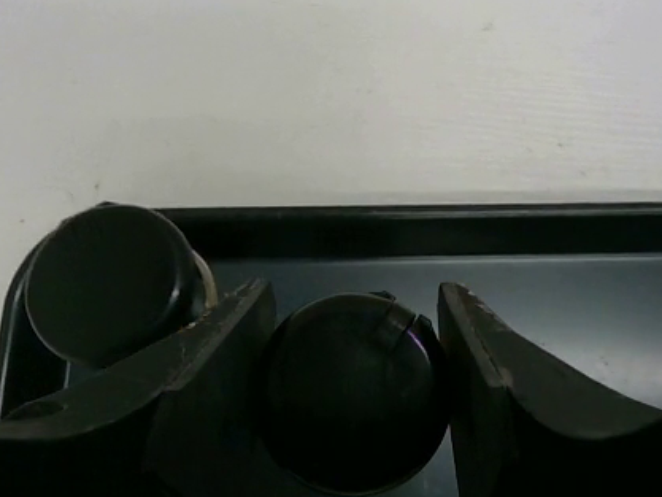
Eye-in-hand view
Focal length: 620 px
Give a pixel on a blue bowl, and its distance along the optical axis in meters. Not found.
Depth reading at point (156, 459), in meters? 0.075 meters.
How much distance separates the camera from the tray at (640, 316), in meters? 0.253 meters.
